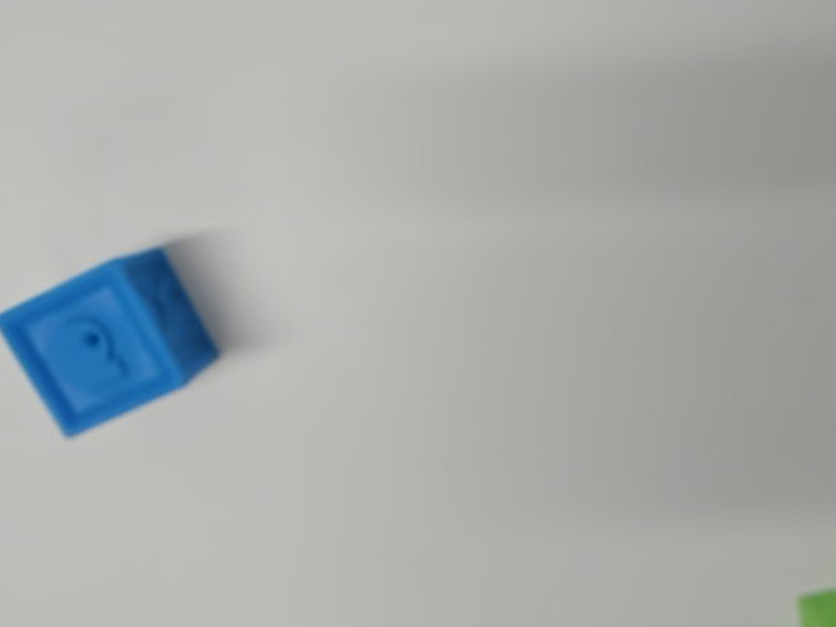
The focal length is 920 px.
- For the blue plastic cube at (115, 338) to be kept by the crop, which half of the frame should be trimmed off, right or left?
A) right
B) left
- A
- If one arm comes in from the left edge of the photo and another from the right, which arm is nearer to the blue plastic cube at (115, 338), right or left?
A) right
B) left
- B
